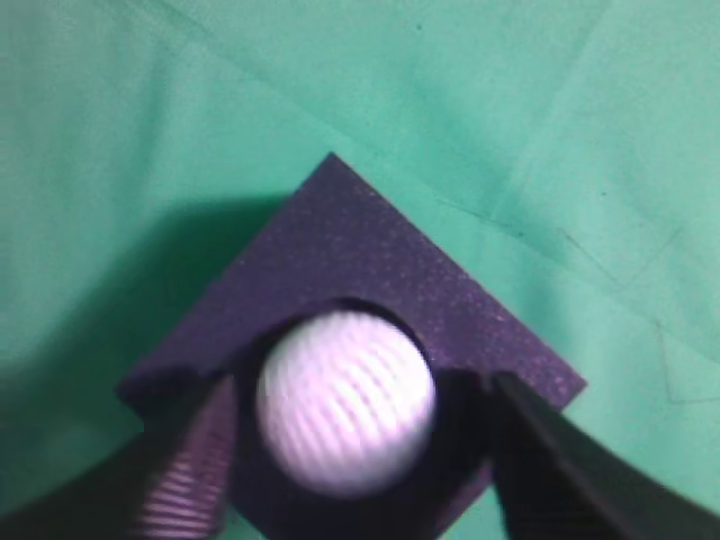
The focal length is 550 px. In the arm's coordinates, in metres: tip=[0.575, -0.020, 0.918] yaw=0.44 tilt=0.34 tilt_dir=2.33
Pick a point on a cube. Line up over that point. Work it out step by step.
Cube: pixel (394, 271)
Spot straight below the gripper: (357, 365)
Offset right in the picture ≈ 0.007 m
Offset up in the picture ≈ 0.019 m
Picture right, in the arm's axes = (cos(yaw), sin(yaw)) = (cos(0.44), sin(0.44)) = (0.905, 0.426)
Picture up, in the arm's axes = (-sin(yaw), cos(yaw)) = (-0.426, 0.905)
Move = offset right * picture right + offset up * picture up = 0.007 * (0.905, 0.426) + 0.019 * (-0.426, 0.905) = (-0.002, 0.020) m
New position = tip + move = (0.575, -0.020) + (-0.002, 0.020) = (0.573, 0.000) m
Distance to move = sqrt((-0.002)^2 + 0.020^2) = 0.02010 m
Lined up to begin with (within 0.02 m)? 0.02010 >= 0.02, so no
